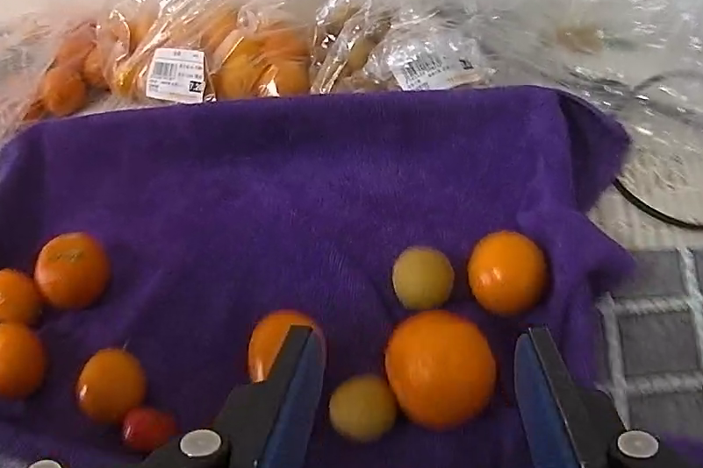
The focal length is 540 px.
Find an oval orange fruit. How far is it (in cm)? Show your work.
Location: (439, 361)
Endpoints: (415, 315), (466, 421)
Size in the image = sqrt((466 - 415)^2 + (421 - 315)^2) = 118 px
True size ≈ 4.3 cm
Depth = focal length * true size / size in the image = 540 * 4.3 / 118 = 19.7 cm
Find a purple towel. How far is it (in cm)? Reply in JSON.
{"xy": [224, 211], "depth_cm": 28.0}
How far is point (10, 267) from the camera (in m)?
0.25
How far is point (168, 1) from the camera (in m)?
0.35
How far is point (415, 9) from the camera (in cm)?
32.1
